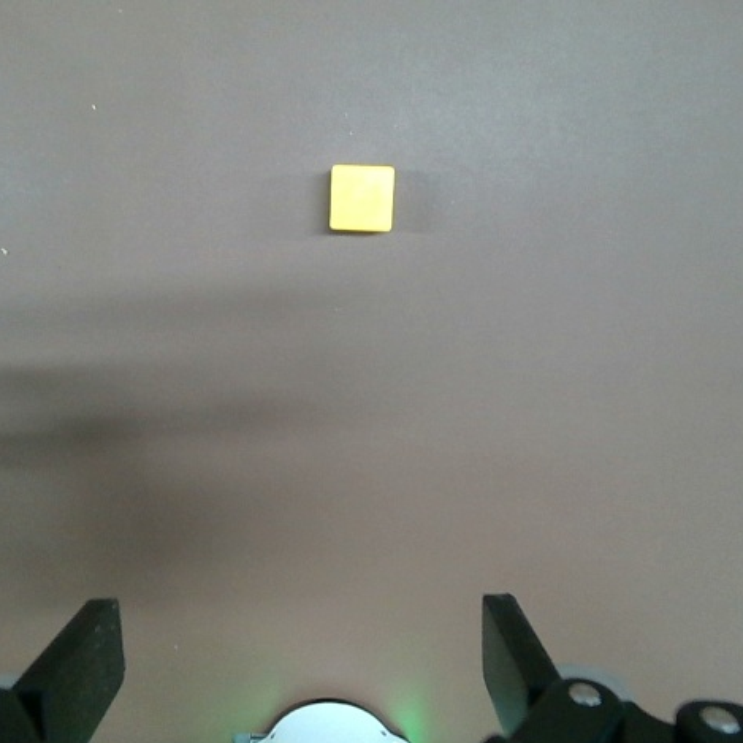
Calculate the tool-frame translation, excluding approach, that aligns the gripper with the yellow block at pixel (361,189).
right by 1.1 in; up by 6.8 in
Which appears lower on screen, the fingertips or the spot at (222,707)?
the spot at (222,707)
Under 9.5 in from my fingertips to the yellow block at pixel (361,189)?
no
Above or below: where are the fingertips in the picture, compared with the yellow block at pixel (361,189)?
below
